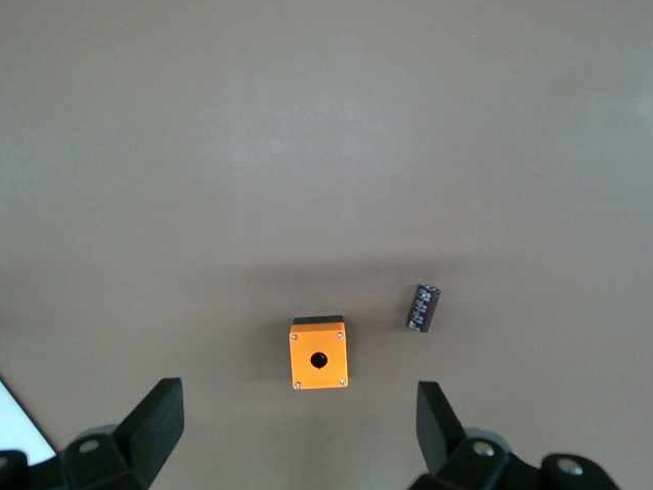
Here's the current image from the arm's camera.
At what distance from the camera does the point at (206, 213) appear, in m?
0.549m

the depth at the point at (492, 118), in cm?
52.8cm

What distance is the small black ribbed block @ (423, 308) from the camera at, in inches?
21.2in

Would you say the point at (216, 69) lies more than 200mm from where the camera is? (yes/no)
yes

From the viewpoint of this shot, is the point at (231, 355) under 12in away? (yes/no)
no

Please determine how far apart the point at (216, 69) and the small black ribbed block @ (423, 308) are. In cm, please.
41.9cm

